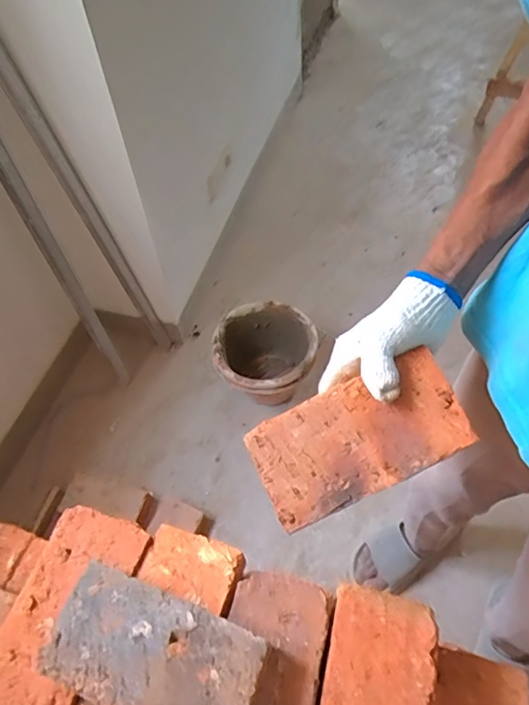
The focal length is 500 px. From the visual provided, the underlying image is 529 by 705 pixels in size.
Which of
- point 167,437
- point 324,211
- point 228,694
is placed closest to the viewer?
point 228,694

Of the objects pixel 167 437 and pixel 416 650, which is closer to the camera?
pixel 416 650

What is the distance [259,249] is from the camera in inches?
65.16

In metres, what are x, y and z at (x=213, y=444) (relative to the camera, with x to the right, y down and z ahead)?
(-0.121, 0.220, 1.203)

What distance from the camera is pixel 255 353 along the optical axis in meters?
1.288

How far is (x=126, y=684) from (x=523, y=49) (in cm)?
202.3

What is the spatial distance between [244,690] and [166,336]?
1014 mm

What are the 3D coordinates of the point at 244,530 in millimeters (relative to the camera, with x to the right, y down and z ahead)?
(-44, 389, 1100)

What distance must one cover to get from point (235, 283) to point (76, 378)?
1.779 ft

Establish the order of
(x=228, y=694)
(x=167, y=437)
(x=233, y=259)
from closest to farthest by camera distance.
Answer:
(x=228, y=694)
(x=167, y=437)
(x=233, y=259)

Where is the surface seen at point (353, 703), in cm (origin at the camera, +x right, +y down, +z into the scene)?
(7.8, 31.0, 44.3)

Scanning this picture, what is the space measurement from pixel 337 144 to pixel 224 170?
62.0 cm

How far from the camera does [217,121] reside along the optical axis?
1.370m

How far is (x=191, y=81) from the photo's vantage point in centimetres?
121.4

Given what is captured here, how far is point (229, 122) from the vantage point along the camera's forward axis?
1443mm

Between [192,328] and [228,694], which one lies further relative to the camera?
[192,328]

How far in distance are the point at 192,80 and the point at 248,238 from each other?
51.3 cm

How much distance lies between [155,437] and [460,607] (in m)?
0.752

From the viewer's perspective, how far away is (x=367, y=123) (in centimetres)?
193.6

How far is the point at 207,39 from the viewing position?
4.002ft

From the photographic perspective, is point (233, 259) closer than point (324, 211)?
Yes

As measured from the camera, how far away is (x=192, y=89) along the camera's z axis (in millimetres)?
1227

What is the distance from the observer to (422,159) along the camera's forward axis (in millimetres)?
1800
